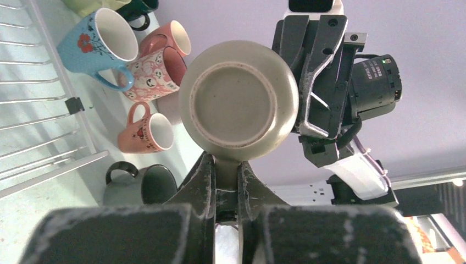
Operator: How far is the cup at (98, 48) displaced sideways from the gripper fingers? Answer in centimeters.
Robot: Left 19.4 cm
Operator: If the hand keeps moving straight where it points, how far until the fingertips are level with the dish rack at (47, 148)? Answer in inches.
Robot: ~4.3 in
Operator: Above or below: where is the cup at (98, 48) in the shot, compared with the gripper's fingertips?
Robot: Above
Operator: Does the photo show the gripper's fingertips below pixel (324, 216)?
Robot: No
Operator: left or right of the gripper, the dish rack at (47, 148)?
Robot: Left
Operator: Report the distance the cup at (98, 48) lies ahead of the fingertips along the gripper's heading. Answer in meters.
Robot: ~0.228 m
